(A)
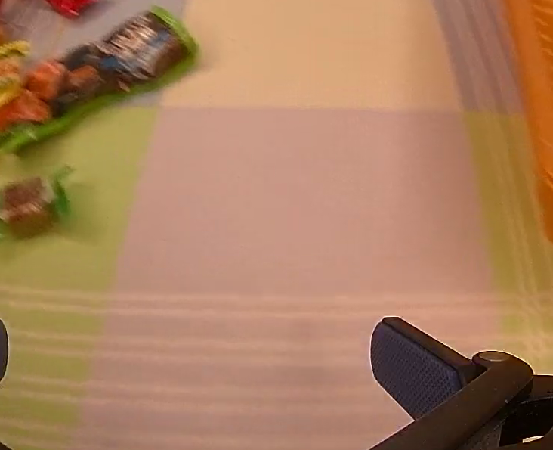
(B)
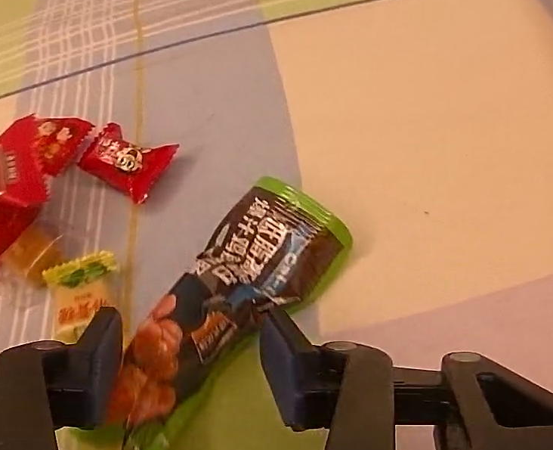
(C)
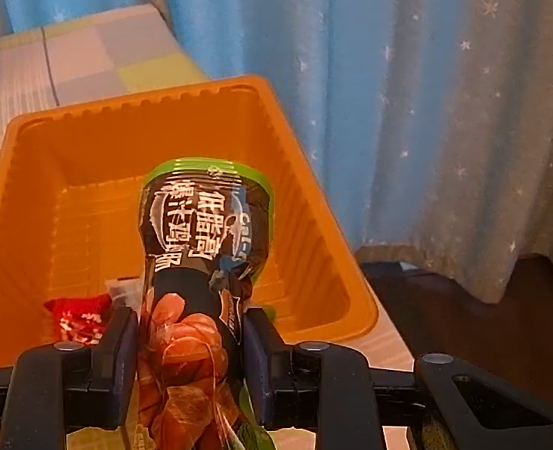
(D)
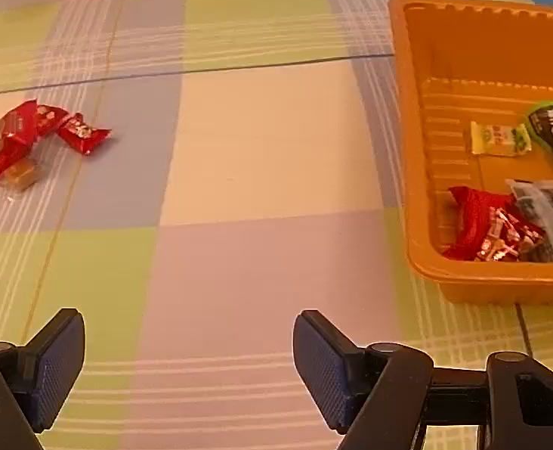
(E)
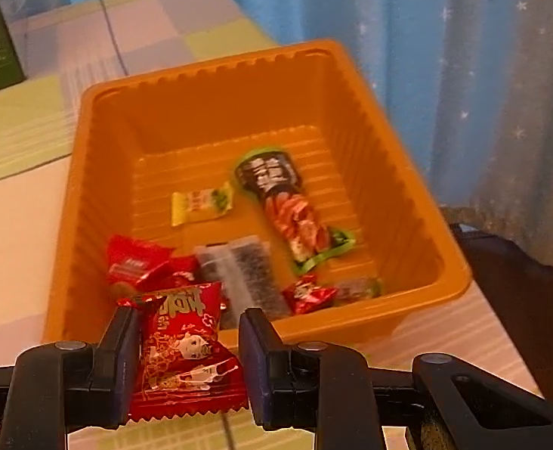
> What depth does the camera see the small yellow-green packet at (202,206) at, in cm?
40.0
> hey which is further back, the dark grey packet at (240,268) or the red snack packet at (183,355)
dark grey packet
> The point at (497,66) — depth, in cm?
102.4
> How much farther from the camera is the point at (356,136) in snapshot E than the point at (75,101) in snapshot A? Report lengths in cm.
14.7
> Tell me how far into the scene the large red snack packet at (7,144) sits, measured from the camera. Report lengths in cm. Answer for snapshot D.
38.4
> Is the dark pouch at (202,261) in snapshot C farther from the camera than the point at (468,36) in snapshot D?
no
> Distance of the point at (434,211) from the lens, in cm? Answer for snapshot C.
125.2
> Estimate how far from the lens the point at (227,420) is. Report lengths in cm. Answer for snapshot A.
17.9
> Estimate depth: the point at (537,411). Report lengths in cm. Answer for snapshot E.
7.5
